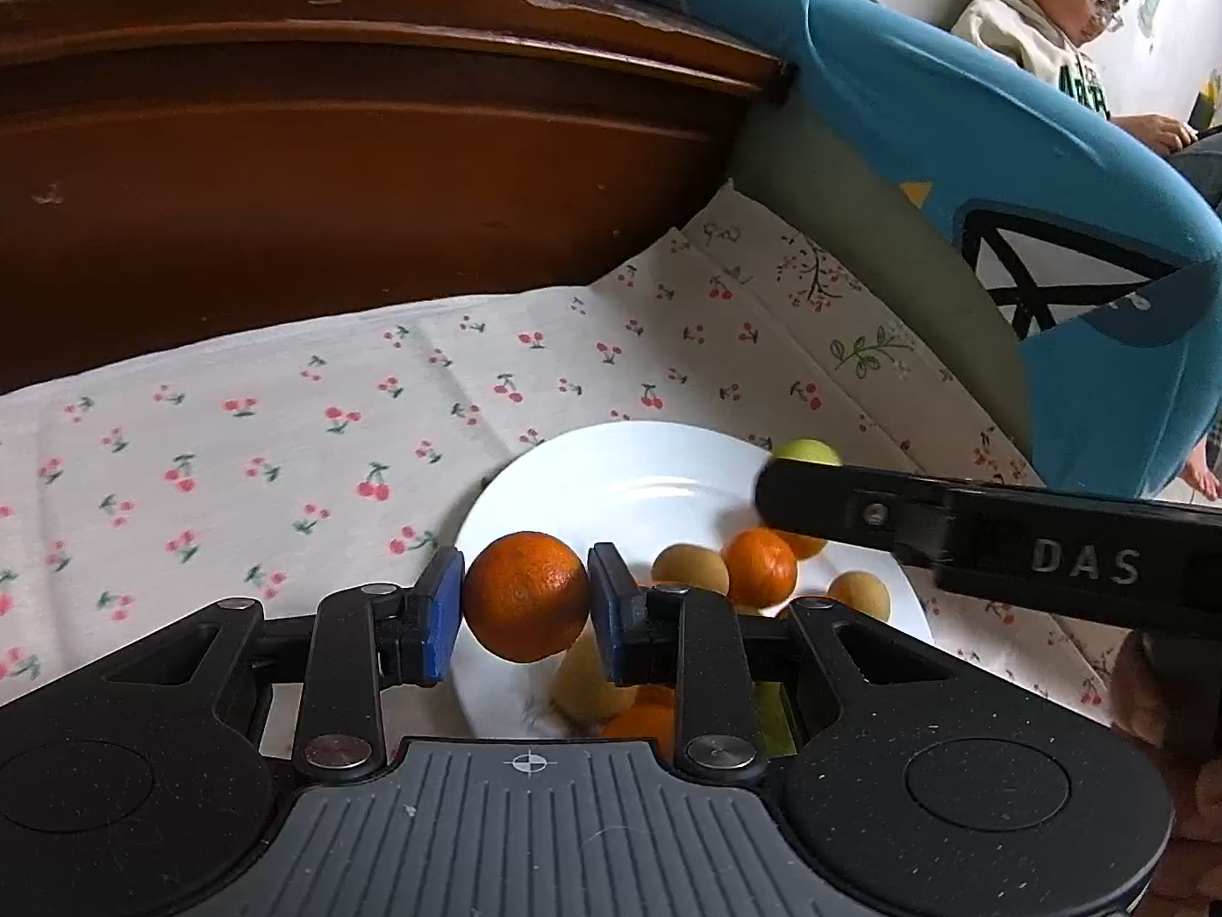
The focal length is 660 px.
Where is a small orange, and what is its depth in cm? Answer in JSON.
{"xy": [527, 586], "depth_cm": 13.7}
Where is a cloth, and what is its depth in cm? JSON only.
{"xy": [10, 539], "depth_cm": 17.8}
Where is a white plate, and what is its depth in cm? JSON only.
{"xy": [644, 487], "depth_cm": 27.4}
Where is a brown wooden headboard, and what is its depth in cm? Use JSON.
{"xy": [161, 162], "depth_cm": 24.8}
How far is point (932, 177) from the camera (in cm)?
26.9
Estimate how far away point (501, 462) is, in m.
0.274
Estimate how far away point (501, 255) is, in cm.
36.8
